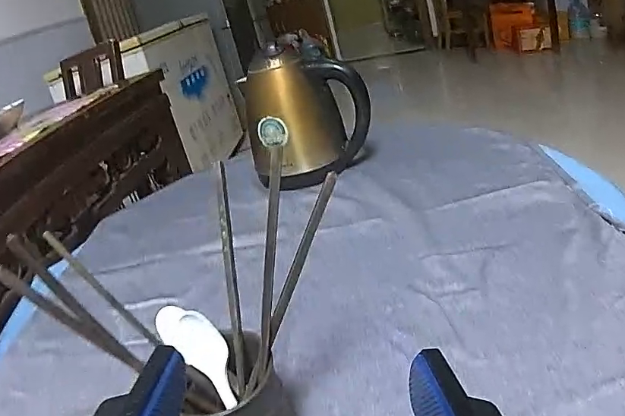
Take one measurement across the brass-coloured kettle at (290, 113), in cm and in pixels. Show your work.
True size ≈ 19.5 cm
Edges: (247, 121), (369, 100)
Size in the image = √((369 - 247)² + (121 - 100)²) = 124 px
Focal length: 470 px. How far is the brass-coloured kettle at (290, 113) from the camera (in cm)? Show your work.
Distance = focal length · true size / size in the image = 470 · 19.5 / 124 = 73.9 cm
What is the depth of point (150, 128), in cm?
110.8
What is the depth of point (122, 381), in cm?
44.6
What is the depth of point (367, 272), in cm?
51.4
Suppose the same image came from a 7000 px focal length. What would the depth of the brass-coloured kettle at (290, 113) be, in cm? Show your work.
Distance = focal length · true size / size in the image = 7000 · 19.5 / 124 = 1100.8 cm
